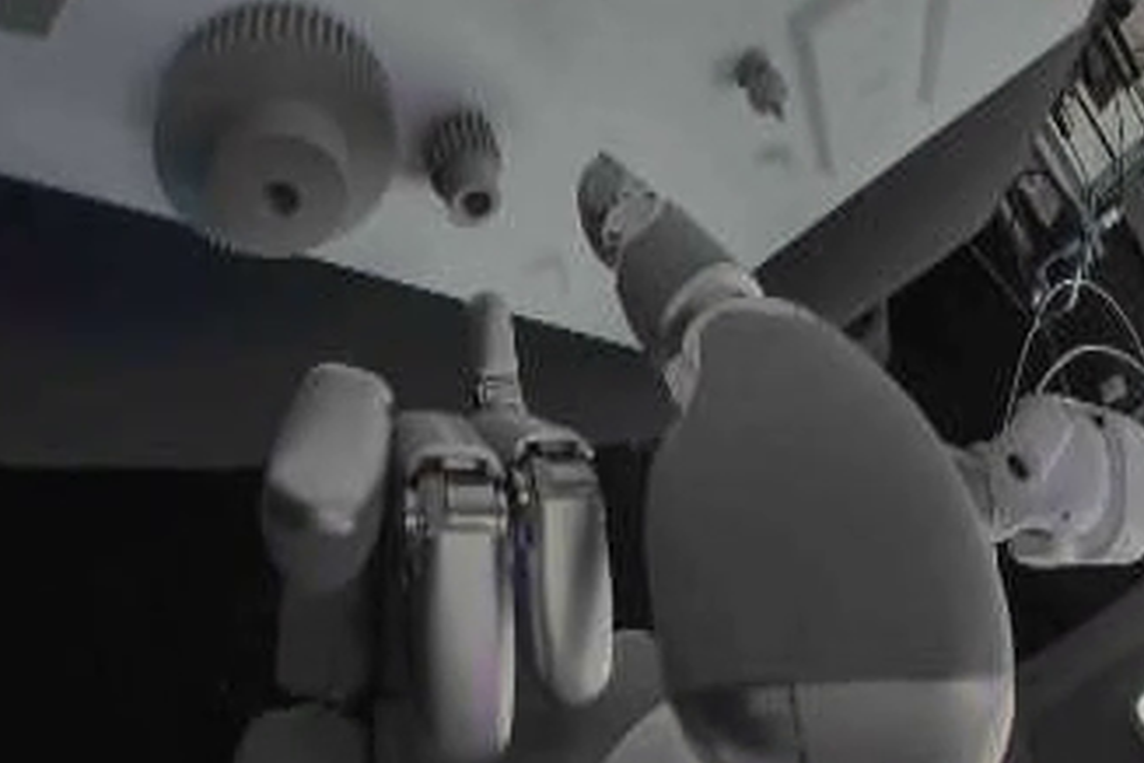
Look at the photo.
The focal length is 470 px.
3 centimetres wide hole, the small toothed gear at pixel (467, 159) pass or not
yes
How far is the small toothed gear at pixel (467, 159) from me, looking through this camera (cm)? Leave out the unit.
11.8
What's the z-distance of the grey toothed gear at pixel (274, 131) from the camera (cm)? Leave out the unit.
7.7
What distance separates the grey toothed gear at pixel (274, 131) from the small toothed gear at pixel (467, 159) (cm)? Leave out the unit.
5.1
